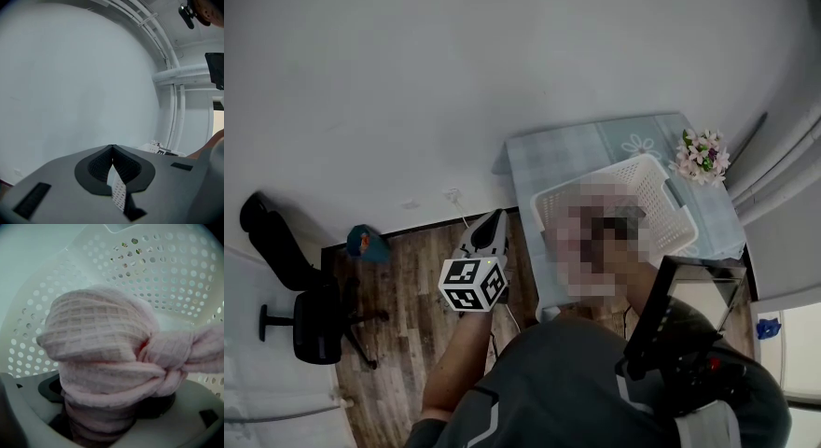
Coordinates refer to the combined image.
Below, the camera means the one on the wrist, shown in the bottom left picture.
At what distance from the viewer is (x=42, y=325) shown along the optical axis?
23.6 cm

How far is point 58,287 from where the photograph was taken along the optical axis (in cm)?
24.9

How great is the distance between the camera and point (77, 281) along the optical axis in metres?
0.310

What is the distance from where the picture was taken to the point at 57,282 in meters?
0.235

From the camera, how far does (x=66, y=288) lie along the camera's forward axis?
285 mm

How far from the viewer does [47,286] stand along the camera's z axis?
202mm

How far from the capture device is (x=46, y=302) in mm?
225

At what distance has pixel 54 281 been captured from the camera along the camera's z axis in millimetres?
217

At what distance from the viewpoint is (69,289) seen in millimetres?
301
